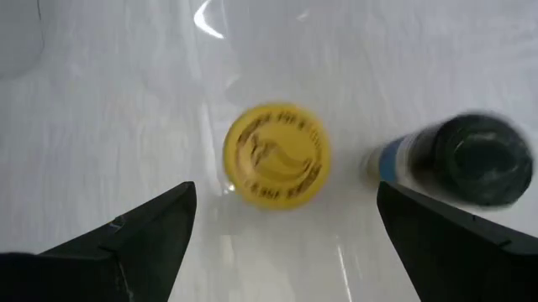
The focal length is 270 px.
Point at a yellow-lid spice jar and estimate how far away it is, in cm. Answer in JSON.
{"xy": [276, 155], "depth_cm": 11.7}
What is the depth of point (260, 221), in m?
0.224
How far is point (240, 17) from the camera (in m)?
0.247
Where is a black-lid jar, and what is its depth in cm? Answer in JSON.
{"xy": [478, 162], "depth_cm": 12.0}
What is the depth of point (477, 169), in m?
0.119
